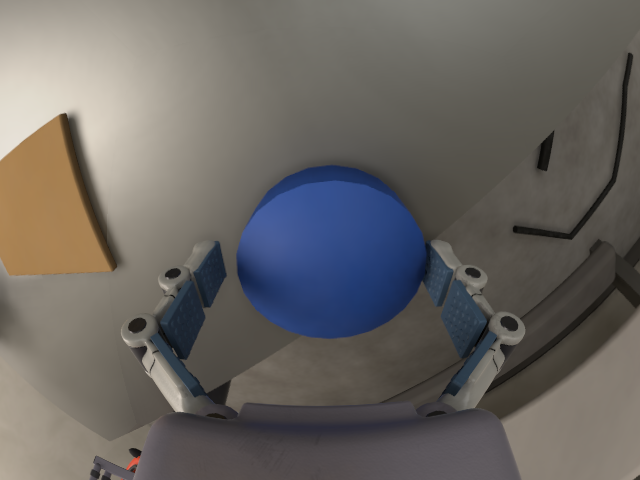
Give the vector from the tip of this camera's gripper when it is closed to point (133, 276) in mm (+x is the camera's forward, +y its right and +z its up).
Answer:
(30, -142, -18)

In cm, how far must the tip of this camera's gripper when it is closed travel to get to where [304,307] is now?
3.1

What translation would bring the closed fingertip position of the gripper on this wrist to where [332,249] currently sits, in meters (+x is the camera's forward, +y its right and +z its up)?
(-0.033, 0.003, 0.006)

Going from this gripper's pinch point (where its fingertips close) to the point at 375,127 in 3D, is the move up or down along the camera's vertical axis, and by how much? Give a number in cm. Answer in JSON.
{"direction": "up", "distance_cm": 6.5}

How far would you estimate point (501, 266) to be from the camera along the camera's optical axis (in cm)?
109.6

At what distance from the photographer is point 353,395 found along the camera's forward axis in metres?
1.606

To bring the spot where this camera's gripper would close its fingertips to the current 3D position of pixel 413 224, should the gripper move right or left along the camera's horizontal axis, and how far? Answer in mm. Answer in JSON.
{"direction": "right", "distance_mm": 41}

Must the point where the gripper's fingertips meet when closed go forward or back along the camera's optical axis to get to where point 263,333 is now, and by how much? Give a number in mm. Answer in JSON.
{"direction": "forward", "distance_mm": 54}

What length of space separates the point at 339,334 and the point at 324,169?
0.083 metres

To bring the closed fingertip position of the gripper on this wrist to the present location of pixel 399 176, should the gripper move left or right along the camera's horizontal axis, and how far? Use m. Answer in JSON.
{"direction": "right", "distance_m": 0.040}

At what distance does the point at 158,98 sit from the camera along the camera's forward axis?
11.3 centimetres

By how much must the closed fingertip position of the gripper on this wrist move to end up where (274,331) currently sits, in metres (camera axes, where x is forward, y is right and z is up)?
(0.053, -0.036, -0.059)

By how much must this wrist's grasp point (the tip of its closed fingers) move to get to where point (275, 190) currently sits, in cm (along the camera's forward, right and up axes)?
(-1.4, -2.3, 3.3)

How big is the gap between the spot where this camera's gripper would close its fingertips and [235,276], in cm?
6.4

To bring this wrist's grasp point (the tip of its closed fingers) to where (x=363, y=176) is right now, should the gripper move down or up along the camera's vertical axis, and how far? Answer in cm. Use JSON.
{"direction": "up", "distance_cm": 3.9}

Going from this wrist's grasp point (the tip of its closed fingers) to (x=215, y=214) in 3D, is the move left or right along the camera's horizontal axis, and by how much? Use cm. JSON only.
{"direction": "left", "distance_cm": 6.1}

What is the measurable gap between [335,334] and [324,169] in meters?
0.083

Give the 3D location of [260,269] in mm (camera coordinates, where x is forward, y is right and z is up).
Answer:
(118, -26, -13)

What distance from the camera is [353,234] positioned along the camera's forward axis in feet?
0.351

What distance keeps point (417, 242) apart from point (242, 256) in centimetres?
8.2
